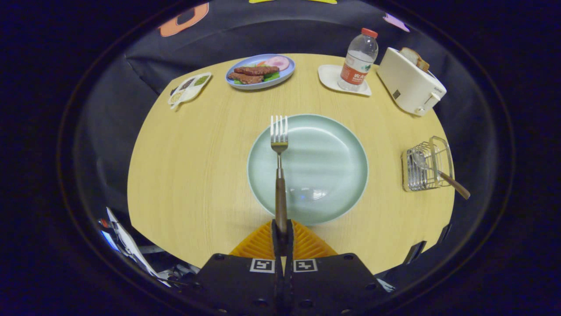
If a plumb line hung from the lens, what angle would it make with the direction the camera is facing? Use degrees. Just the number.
19
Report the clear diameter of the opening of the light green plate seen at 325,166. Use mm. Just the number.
199
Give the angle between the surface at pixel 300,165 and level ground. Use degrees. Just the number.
0
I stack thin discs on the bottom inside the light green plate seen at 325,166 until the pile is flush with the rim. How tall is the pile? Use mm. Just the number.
22
